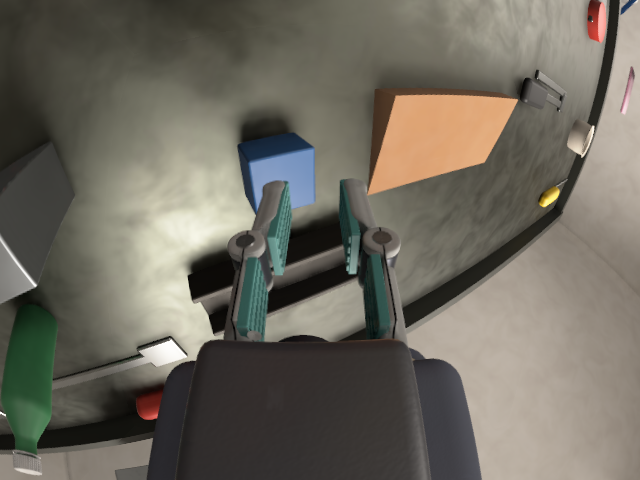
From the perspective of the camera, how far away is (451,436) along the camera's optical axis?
0.040 metres

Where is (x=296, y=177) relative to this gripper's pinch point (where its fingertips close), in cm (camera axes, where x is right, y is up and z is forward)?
(-1.5, 3.4, 6.4)

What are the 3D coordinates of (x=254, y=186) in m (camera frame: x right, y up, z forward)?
(-0.046, 0.038, 0.188)

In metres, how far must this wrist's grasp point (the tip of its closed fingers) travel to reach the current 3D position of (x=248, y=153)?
0.084

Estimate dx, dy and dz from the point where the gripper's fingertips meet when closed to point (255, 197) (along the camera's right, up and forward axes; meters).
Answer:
(-0.044, 0.019, 0.058)

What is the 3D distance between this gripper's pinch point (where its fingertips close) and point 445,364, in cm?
9.7

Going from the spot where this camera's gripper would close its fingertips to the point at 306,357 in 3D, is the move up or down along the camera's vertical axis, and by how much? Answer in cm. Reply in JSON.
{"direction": "down", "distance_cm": 2.8}

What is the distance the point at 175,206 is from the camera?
0.678ft

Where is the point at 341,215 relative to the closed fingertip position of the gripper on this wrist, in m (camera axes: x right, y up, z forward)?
(0.013, 0.000, 0.002)

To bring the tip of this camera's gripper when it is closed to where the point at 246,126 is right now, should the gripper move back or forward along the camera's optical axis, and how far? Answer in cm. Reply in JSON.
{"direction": "forward", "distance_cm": 6.0}

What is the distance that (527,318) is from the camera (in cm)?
269.7

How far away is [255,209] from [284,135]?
6.5 centimetres

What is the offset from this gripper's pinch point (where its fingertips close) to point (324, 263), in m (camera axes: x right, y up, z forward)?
(0.008, -0.040, 0.193)

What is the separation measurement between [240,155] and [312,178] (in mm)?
58

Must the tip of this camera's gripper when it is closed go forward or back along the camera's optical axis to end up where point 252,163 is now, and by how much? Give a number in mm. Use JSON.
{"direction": "forward", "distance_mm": 41}

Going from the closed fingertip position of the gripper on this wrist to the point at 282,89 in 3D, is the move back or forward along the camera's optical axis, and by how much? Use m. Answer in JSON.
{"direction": "forward", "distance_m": 0.054}

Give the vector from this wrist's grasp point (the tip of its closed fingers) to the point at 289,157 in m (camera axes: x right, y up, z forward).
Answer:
(-0.019, 0.046, 0.051)

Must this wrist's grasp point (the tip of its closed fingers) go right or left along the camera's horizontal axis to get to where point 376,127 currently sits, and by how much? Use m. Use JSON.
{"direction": "right", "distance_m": 0.056}

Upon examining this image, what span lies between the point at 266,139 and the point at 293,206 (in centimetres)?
5.8

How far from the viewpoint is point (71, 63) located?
100 millimetres
